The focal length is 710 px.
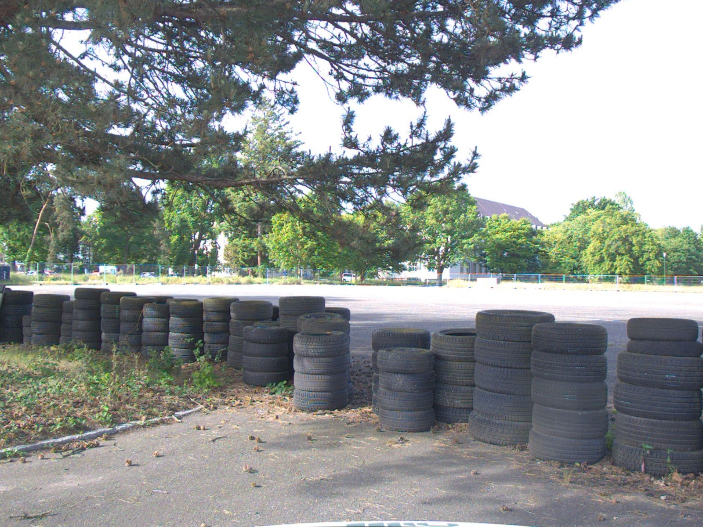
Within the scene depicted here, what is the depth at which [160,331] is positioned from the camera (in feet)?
39.1

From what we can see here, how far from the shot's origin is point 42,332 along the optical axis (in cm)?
1374

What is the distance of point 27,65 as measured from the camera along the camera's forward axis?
4.72 metres

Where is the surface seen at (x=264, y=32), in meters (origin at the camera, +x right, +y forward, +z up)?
(-0.46, 3.78, 1.17)

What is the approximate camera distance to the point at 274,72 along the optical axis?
3639 mm

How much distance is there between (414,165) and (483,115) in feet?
7.02

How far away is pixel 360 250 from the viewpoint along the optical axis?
10123 mm

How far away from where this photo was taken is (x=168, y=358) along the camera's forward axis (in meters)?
9.88

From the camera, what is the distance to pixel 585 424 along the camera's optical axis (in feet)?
18.9

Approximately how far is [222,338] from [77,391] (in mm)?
4024

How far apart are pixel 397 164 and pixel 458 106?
325 centimetres

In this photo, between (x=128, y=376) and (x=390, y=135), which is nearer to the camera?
(x=128, y=376)

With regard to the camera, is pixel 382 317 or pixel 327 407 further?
pixel 382 317

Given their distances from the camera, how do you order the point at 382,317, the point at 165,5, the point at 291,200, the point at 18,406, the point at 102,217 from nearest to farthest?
the point at 165,5
the point at 18,406
the point at 291,200
the point at 102,217
the point at 382,317

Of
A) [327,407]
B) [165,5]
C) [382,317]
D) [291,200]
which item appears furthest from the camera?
[382,317]

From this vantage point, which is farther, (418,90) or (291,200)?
(291,200)

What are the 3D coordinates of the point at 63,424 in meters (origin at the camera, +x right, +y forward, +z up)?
(-2.58, 6.42, -1.37)

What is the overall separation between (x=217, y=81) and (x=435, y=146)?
7.69m

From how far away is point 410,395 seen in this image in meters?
6.93

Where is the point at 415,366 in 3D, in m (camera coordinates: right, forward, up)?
(0.62, 6.85, -0.95)

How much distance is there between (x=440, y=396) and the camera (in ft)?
23.7

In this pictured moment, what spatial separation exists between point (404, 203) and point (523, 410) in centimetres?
441

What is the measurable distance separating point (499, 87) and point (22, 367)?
7.32 meters
